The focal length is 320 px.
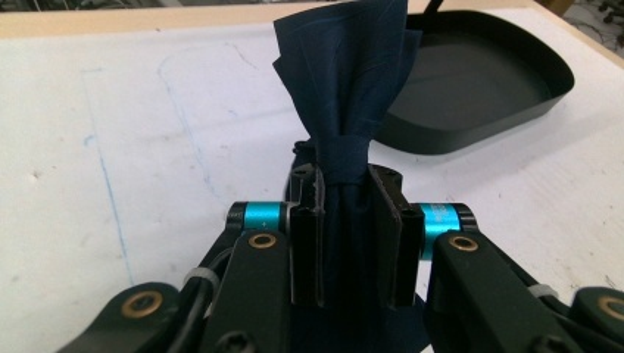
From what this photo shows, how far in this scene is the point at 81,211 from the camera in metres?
0.173

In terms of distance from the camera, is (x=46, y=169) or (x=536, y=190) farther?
(x=536, y=190)

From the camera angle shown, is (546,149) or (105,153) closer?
(105,153)

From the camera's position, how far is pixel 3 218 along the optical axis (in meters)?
0.162

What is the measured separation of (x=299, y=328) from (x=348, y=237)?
0.026 m

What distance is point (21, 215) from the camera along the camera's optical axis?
0.540ft

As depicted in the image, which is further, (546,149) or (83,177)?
(546,149)

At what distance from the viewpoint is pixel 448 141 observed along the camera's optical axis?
0.815 feet

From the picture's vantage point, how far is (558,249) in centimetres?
23.2

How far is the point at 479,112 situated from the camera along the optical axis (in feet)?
1.033

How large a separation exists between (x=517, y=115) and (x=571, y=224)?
3.91 inches

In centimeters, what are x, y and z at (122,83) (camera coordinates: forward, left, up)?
(23.4, 14.0, 6.9)

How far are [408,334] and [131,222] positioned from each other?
0.157 meters

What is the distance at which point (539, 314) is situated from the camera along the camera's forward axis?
4.8 cm

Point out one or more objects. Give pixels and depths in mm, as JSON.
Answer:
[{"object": "dark blue cloth bow", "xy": [346, 94], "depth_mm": 91}]

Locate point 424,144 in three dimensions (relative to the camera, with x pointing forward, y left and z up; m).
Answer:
(0.250, -0.088, 0.025)

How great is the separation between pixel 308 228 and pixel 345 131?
0.030 metres

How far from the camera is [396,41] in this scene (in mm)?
92
